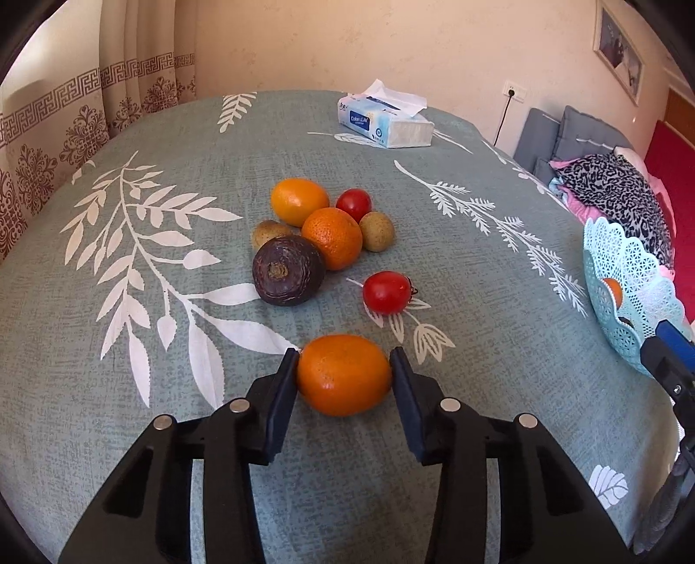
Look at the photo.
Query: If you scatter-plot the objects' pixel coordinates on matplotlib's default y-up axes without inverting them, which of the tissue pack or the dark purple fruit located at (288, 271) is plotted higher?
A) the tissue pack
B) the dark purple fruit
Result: B
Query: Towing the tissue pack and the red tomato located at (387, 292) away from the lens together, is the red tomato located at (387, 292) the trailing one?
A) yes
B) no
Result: A
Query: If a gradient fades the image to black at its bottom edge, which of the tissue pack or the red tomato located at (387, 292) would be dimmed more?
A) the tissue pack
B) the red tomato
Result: B
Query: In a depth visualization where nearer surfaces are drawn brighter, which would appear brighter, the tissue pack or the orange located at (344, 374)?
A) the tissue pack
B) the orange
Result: B
